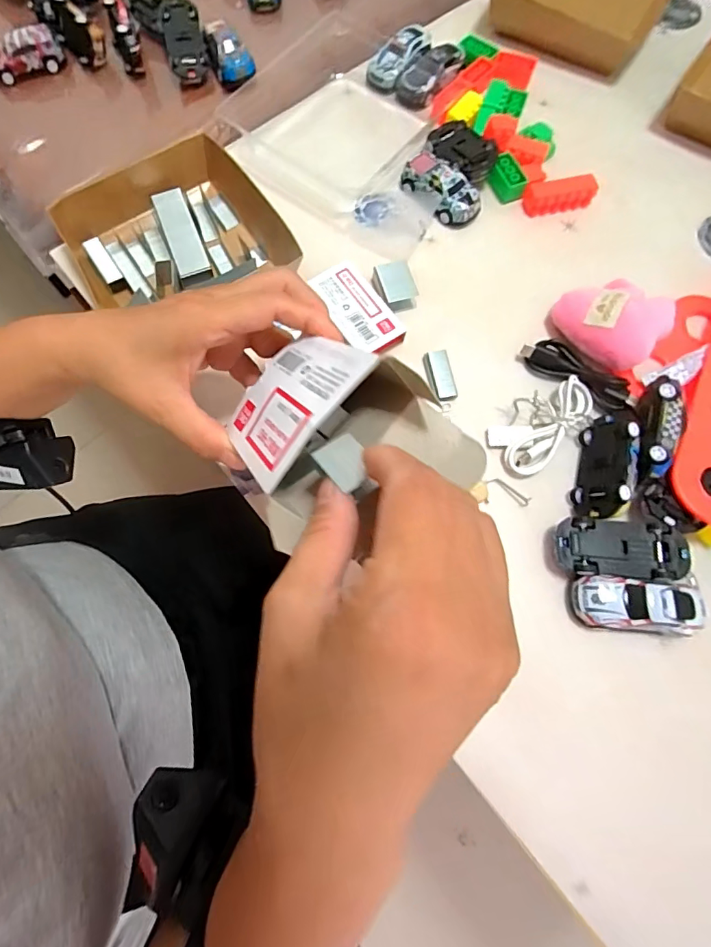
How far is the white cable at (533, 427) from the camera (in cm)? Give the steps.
Edges: (502, 465), (585, 385)
Actual span ≈ 7.2 cm
Apparent span = √((585 − 502)² + (465 − 385)²) = 115 px
Focal length ≈ 470 px
Distance = focal length × actual span ÷ apparent span = 470 × 7.2 ÷ 115 = 29.4 cm
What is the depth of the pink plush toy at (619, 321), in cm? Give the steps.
Edges: (561, 296), (651, 356)
Actual span ≈ 7.0 cm
Apparent span = √((651 − 561)² + (356 − 296)²) = 108 px
Distance = focal length × actual span ÷ apparent span = 470 × 7.0 ÷ 108 = 30.5 cm
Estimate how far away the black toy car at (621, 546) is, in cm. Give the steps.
Edges: (551, 548), (690, 552)
Actual span ≈ 7.8 cm
Apparent span = √((690 − 551)² + (552 − 548)²) = 139 px
Distance = focal length × actual span ÷ apparent span = 470 × 7.8 ÷ 139 = 26.4 cm
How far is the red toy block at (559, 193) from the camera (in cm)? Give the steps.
Edges: (520, 201), (598, 189)
Actual span ≈ 5.8 cm
Apparent span = √((598 − 520)² + (201 − 189)²) = 79 px
Distance = focal length × actual span ÷ apparent span = 470 × 5.8 ÷ 79 = 34.5 cm
